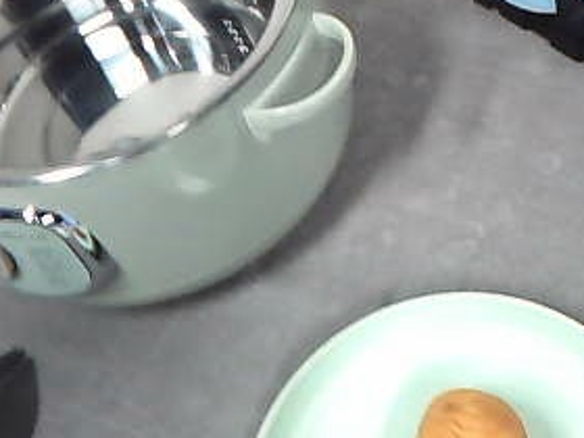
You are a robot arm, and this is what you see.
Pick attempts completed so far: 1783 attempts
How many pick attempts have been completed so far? So far, 1783 pick attempts have been completed.
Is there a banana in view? No, there is no banana in view.
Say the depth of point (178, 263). Approx. 50 cm
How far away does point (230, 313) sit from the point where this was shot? Approx. 54 cm
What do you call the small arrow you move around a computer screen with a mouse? The cursor, or pointer
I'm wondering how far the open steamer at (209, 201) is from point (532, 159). Approx. 20 cm
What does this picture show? It shows an open, pale green pot-like appliance and a light green plate holding a rounded orange-brown item, both on a grey surface.
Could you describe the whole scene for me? A pale green pot-like appliance with a shiny metal interior and a looped side handle stands open on a grey surface. Near the bottom right is a light green plate with a rounded orange-brown item on it. Bits of dark objects peek in at the edges.
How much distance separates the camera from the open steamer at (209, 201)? Approx. 47 cm
